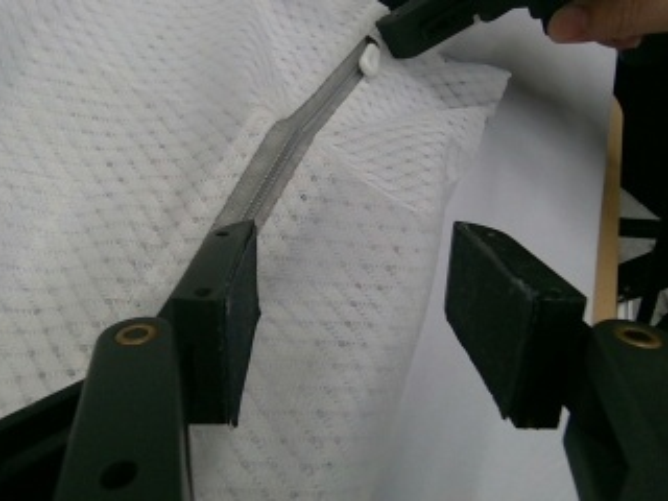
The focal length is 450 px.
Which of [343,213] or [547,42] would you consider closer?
[343,213]

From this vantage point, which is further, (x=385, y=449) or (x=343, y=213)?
(x=343, y=213)

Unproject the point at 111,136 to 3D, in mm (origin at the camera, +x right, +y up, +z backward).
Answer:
(-74, 38, -146)

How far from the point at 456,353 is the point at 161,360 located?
5.23 inches

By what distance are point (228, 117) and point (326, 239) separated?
5.9 centimetres

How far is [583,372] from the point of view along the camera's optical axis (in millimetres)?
72

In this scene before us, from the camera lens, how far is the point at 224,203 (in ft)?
0.502

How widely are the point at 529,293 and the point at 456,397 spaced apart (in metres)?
0.101

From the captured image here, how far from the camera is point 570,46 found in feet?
1.048

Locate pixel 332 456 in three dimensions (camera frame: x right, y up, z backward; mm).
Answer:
(0, -62, -136)

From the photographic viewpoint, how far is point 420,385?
16.0 cm

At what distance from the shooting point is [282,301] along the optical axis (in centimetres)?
14.9

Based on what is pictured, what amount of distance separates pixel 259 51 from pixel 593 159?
20.4 cm

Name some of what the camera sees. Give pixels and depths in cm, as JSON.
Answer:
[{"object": "zipper", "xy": [284, 157], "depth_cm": 17.2}]

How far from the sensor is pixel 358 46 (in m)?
0.219

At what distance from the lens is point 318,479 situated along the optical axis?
0.425 feet

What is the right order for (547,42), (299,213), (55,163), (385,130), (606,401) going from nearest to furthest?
1. (606,401)
2. (55,163)
3. (299,213)
4. (385,130)
5. (547,42)

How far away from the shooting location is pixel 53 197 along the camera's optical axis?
0.131 m
